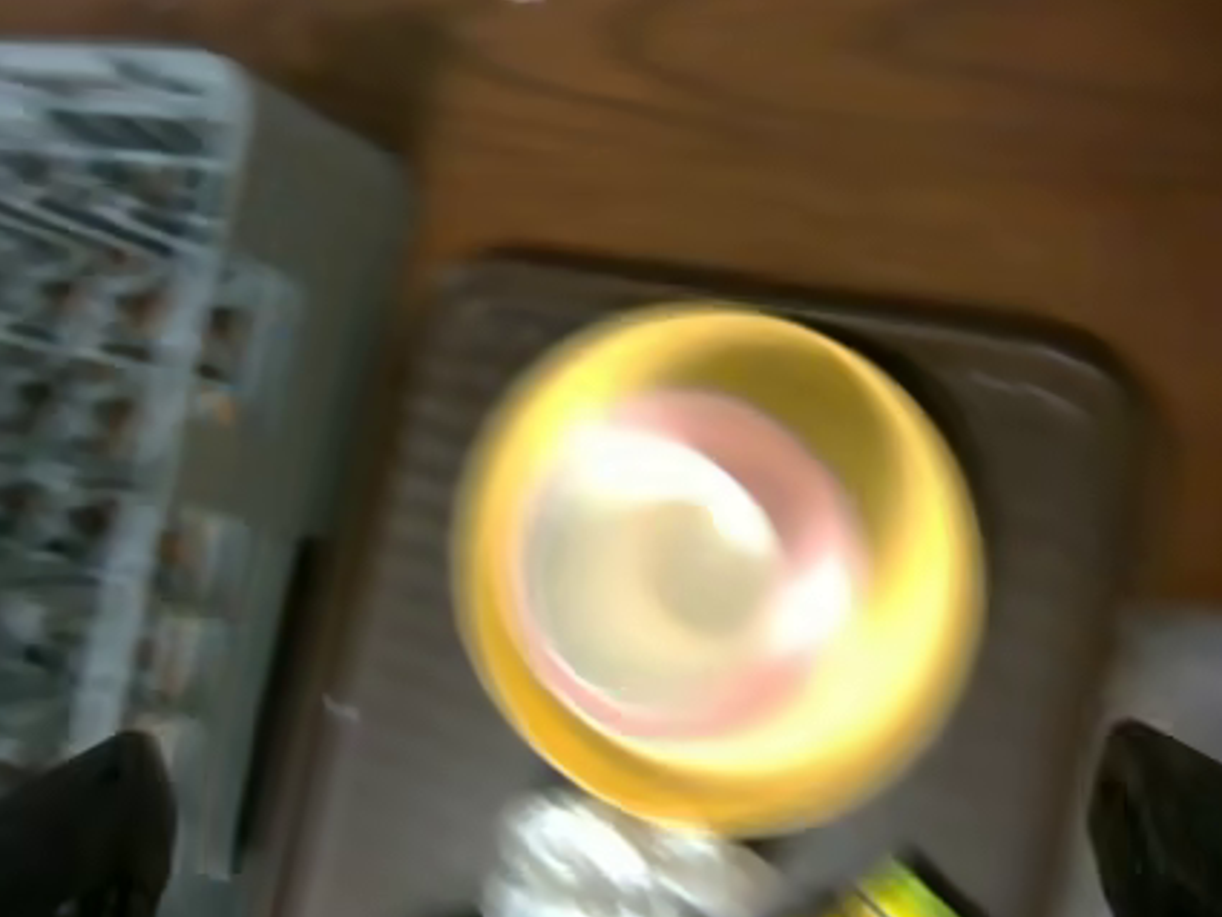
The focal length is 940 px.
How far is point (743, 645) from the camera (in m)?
0.306
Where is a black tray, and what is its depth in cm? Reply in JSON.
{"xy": [426, 763], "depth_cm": 38.7}
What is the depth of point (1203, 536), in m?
0.300
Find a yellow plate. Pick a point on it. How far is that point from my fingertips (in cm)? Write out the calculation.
Where the fingertips would meet: at (610, 810), depth ≈ 9.5 cm
Yellow plate: at (772, 777), depth ≈ 33.1 cm
Ahead = object depth - fingertip depth = 33.1 - 9.5 = 23.6 cm
Right of the fingertips ≈ 5.7 cm
Down from the fingertips ≈ 7.5 cm
Total distance = √(ahead² + right² + down²) = √(23.6² + 5.7² + 7.5²) = 25.4 cm
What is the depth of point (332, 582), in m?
0.407
